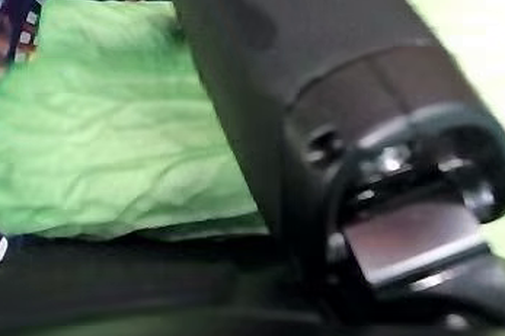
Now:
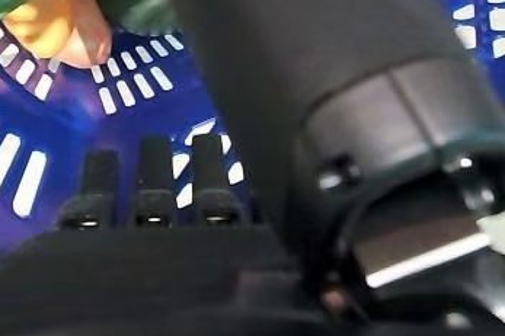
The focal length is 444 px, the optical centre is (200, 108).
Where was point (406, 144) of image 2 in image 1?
moved
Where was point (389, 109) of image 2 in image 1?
moved
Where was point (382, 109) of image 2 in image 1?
moved
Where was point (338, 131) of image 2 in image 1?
moved
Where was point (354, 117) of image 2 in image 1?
moved
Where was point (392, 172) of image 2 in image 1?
on the gripper
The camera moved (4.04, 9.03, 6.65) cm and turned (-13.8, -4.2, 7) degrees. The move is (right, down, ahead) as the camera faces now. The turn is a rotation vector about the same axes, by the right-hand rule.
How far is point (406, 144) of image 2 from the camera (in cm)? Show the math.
Match in image 1: it moved, so can't triangulate
Depth by eye ≈ 5.1 cm
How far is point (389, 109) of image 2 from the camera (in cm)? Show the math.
Match in image 1: it moved, so can't triangulate
Depth by eye ≈ 5.3 cm
